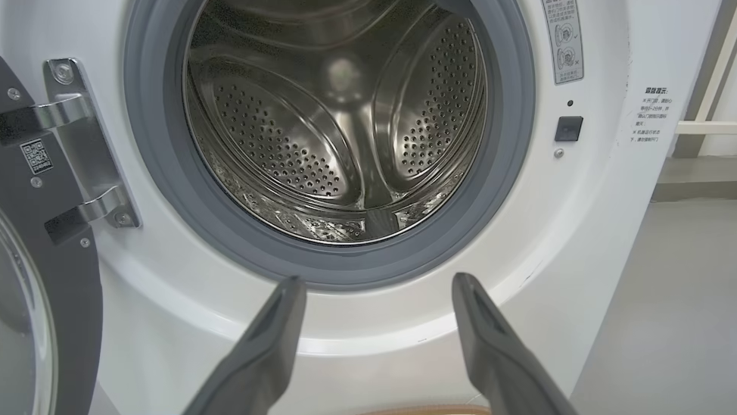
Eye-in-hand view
Query: Checking: how far is the surface at 465,242 from the white washing machine located at 587,215? (Unit: cm) Format: JSON
Result: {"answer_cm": 11.7}
Query: The surface at 53,412 from the surface at 592,384, distance? (Unit: cm) Format: JSON
Result: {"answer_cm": 75.5}
Query: Along the viewing direction, how far away is the white washing machine located at 587,215? (Unit: cm) Format: JSON
Result: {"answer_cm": 33.7}
Query: How far would I have to move to get from the surface at 323,131 to the surface at 121,284 in a straight line? (Unit: cm) Format: JSON
Result: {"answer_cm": 42.5}
Query: How far into the scene is the surface at 639,191, counting from the camera? (Unit: cm) Format: JSON
Result: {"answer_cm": 31.5}
